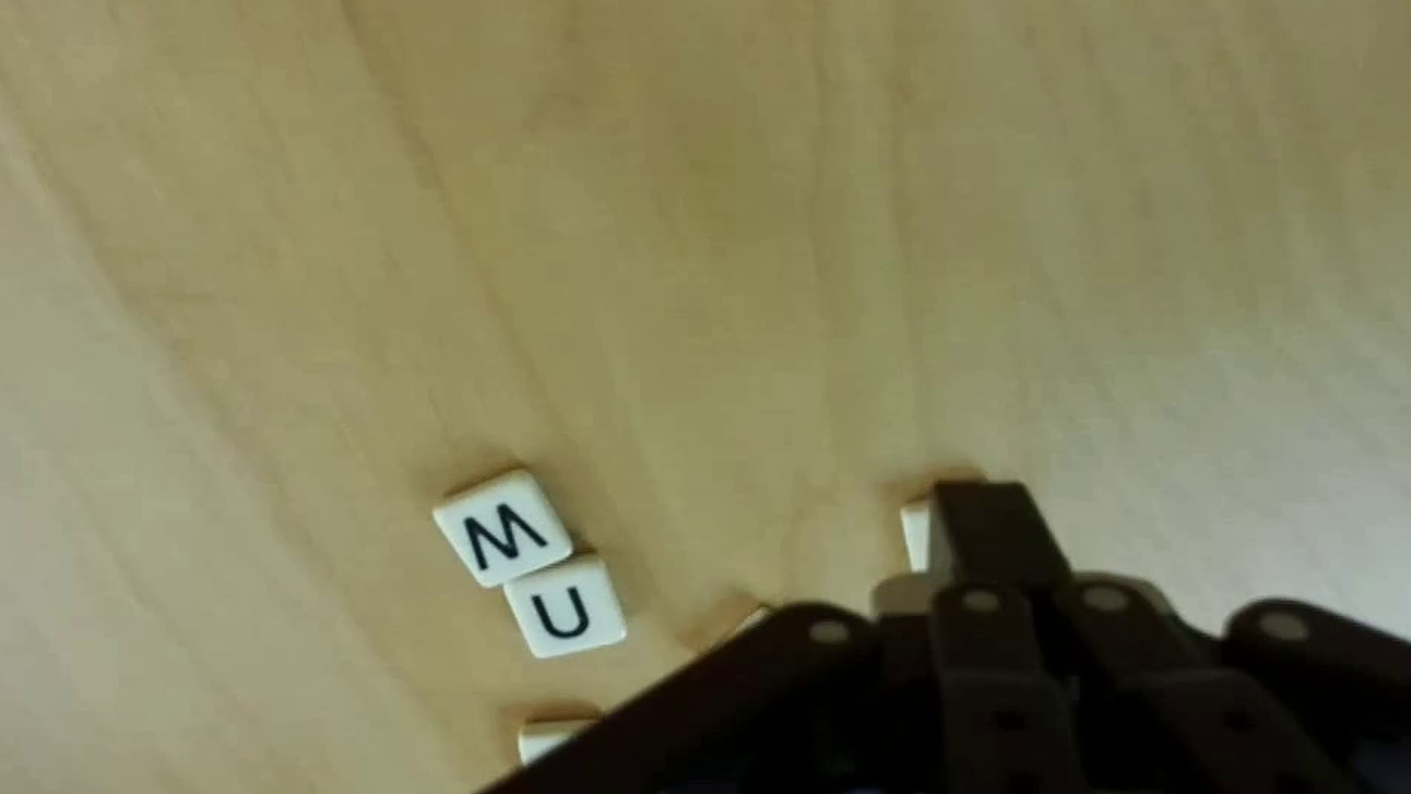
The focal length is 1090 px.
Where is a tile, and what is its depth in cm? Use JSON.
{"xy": [496, 520], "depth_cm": 19.4}
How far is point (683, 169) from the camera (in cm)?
17.1
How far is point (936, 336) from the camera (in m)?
0.187
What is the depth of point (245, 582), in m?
0.201
